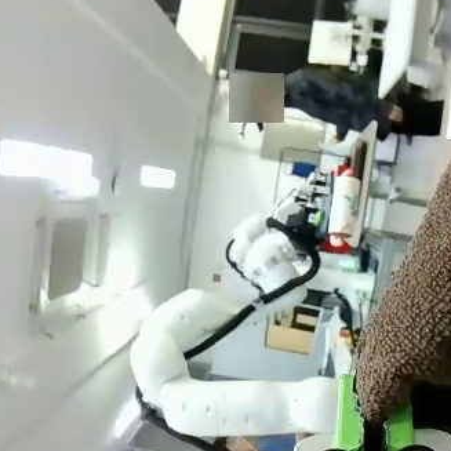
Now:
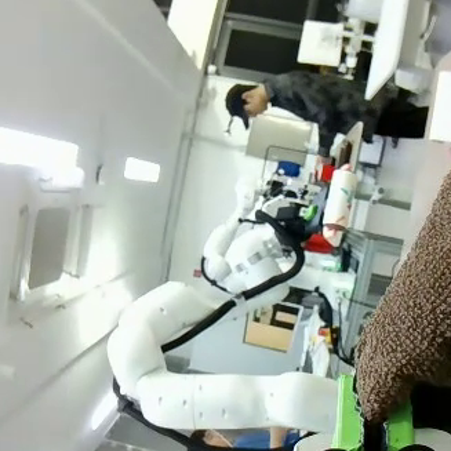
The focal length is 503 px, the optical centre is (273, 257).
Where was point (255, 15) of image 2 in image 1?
[264, 17]
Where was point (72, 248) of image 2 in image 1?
[90, 258]
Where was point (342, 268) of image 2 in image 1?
[362, 268]
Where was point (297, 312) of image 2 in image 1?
[317, 314]
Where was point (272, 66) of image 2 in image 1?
[282, 67]
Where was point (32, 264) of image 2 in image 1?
[51, 275]
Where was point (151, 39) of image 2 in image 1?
[159, 45]
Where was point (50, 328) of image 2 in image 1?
[71, 339]
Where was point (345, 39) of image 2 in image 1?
[354, 37]
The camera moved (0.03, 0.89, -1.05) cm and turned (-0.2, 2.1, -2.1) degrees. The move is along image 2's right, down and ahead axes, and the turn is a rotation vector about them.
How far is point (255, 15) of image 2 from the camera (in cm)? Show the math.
In image 1: (264, 17)
Lens distortion: too large to triangulate
Estimated depth ≈ 616.3 cm
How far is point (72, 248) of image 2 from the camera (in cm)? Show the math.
In image 1: (90, 258)
Lens distortion: too large to triangulate
Estimated depth ≈ 338.5 cm
